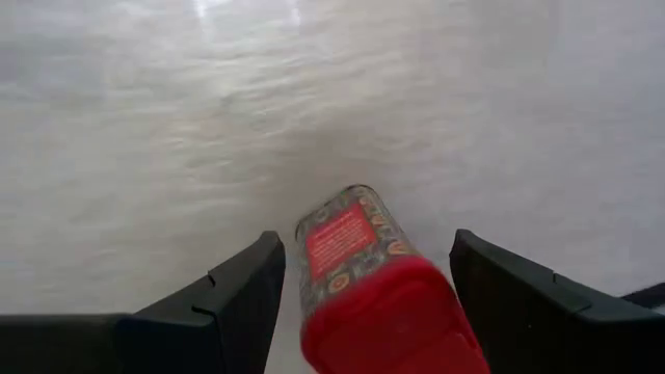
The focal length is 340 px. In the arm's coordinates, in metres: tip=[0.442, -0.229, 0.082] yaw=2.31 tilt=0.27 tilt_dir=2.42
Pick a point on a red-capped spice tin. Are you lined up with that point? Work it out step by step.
Red-capped spice tin: at (343, 237)
Spot straight below the gripper: (366, 249)
Gap right in the picture ≈ -0.001 m
Gap up in the picture ≈ -0.007 m (as if seen from straight overhead; perspective puts the point's pixel above the landing spot)
Picture right, in the arm's axes = (cos(yaw), sin(yaw)) = (cos(2.31), sin(2.31)) = (-0.674, 0.739)
Picture up, in the arm's axes = (-sin(yaw), cos(yaw)) = (-0.739, -0.674)
Move = gap right * picture right + gap up * picture up = -0.001 * (-0.674, 0.739) + (-0.007) * (-0.739, -0.674) = (0.006, 0.004) m
Goal = tip + move = (0.442, -0.229) + (0.006, 0.004) = (0.448, -0.225) m
Distance to move = sqrt(0.006^2 + 0.004^2) = 0.007 m
Lined up (within 0.02 m)? 0.007 < 0.02, so yes
